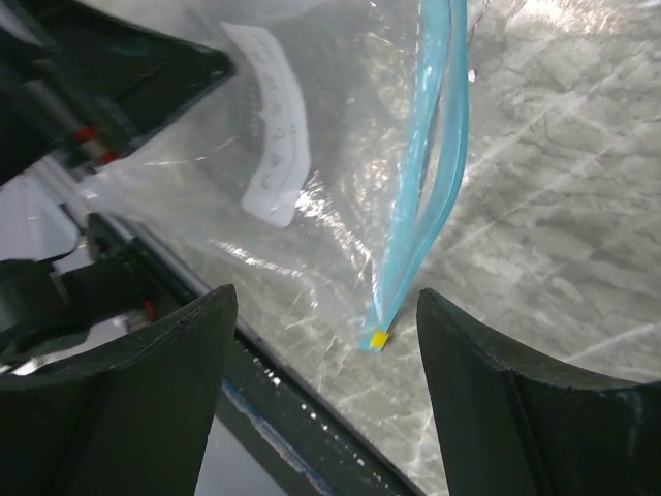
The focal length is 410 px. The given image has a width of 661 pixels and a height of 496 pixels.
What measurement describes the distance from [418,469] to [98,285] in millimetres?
346

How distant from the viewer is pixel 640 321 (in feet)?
0.59

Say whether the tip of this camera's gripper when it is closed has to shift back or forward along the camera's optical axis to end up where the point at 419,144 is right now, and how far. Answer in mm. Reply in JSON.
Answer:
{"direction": "forward", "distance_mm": 69}

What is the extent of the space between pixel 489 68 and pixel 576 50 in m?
0.04

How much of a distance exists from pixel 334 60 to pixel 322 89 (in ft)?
0.06

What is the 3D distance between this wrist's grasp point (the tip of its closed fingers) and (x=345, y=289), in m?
0.13

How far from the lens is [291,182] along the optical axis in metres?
0.28

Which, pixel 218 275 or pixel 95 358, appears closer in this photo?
pixel 95 358

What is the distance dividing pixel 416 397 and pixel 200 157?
0.25 metres

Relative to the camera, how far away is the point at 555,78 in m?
0.17

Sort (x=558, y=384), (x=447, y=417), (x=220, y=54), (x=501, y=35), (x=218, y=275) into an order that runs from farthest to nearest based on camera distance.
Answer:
(x=218, y=275), (x=220, y=54), (x=501, y=35), (x=447, y=417), (x=558, y=384)

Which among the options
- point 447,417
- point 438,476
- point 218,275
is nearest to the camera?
point 447,417

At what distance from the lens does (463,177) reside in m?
0.21

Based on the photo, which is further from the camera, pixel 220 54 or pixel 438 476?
pixel 438 476

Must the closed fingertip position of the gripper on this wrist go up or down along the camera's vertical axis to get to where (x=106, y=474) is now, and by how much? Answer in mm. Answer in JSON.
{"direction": "down", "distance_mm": 22}

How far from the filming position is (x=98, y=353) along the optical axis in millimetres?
85

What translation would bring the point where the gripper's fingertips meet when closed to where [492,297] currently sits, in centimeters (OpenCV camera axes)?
(8.8, 0.9, 6.8)

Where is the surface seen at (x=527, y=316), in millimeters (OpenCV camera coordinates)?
(98, 37, 209)

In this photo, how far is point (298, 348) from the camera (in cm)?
32.9

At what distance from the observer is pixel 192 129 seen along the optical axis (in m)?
0.33

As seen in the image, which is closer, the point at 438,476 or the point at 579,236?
the point at 579,236

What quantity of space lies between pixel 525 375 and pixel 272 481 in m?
0.41

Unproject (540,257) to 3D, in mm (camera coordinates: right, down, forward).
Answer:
(99, 6, 197)

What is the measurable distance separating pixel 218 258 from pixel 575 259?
27.8 centimetres

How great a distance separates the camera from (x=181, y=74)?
8.32 inches

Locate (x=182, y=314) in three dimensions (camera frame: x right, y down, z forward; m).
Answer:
(-0.043, 0.019, 0.112)

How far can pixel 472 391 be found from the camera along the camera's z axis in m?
0.09
